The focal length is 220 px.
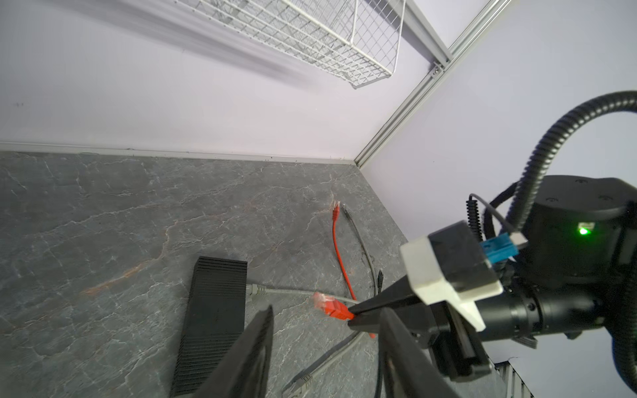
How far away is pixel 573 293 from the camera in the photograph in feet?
0.588

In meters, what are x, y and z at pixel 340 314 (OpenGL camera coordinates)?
(0.016, -0.101, -0.204)

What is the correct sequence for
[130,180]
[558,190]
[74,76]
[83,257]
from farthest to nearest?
1. [130,180]
2. [74,76]
3. [83,257]
4. [558,190]

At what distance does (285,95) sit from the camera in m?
0.474

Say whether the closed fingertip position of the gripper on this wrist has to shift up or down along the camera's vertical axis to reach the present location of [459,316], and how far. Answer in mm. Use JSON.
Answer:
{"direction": "down", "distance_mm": 42}

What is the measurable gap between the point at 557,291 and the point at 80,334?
17.12 inches

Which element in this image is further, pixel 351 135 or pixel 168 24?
pixel 351 135

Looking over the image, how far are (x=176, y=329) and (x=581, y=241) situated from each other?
0.385 metres

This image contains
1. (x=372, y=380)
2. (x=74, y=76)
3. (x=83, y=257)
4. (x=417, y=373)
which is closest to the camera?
(x=417, y=373)

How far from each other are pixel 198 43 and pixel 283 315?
39.9cm

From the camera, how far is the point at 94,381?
0.686ft

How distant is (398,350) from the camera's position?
7.7 cm

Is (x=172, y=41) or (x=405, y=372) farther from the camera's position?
(x=172, y=41)

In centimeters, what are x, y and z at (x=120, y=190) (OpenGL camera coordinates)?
(-28.7, 0.7, -31.9)

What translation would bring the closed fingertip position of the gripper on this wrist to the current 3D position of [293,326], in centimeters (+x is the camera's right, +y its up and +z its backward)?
(-4.4, -13.7, -25.0)

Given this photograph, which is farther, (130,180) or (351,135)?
(351,135)

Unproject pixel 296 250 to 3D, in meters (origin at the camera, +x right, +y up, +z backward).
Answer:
(-0.051, -0.098, -0.433)

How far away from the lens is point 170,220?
33.4 centimetres

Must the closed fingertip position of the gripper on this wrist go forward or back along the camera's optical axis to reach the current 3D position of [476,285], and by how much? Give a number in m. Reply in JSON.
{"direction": "forward", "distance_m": 0.035}

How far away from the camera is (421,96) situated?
0.709 metres

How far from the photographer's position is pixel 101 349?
223mm

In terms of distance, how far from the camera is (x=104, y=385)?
21.1cm

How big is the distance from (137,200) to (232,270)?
0.168m

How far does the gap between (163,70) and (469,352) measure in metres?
0.470

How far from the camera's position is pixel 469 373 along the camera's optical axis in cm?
16.8

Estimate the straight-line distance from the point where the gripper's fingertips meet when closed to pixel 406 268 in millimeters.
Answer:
76

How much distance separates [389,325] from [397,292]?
5.29 inches
